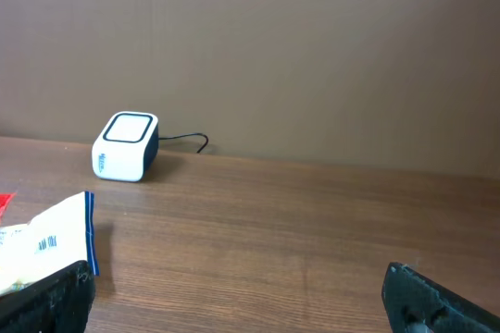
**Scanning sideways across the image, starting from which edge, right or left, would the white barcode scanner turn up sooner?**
left

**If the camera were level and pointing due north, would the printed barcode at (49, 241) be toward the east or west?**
west

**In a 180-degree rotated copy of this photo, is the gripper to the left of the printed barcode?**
yes

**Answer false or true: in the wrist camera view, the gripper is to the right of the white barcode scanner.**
true

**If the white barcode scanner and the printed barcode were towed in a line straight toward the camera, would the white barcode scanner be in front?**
no

